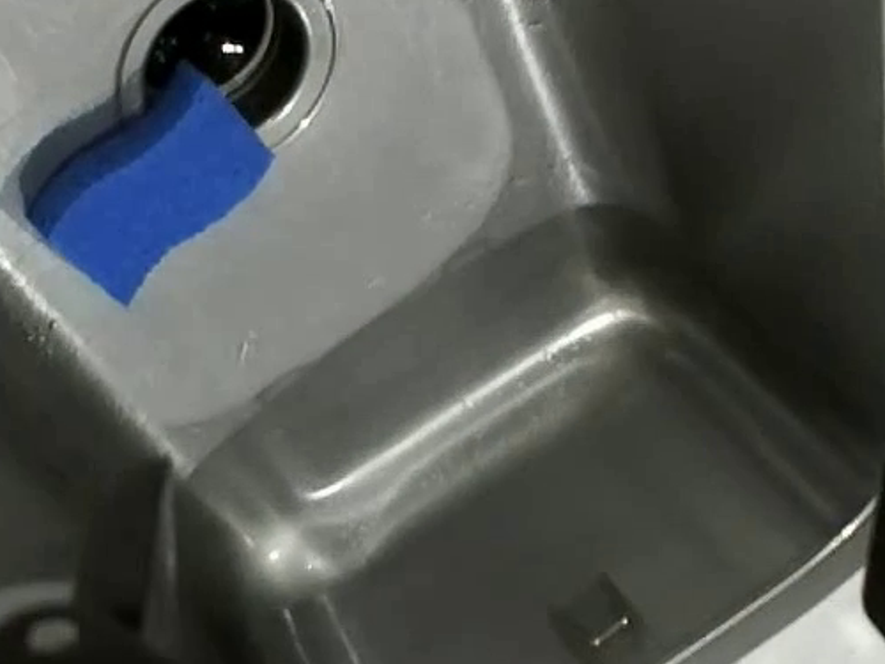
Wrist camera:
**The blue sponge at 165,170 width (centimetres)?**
6.8 cm

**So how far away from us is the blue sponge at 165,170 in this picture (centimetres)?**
64.3 cm

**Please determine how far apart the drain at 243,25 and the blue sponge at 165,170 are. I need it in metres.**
0.082 m

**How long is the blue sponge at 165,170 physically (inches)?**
4.4 in

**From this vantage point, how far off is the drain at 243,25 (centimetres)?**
64.3 cm

